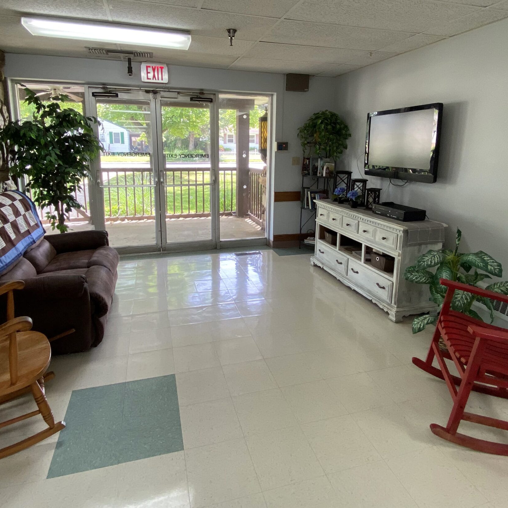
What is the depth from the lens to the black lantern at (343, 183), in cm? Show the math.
Edges: (339, 170), (339, 194)
Real size across the line of sight ≈ 30.5 cm
Apparent size = 194 - 170 = 24 px
Focal length ≈ 400 px
Distance = focal length × real size / apparent size = 400 × 30.5 / 24 = 508.3 cm
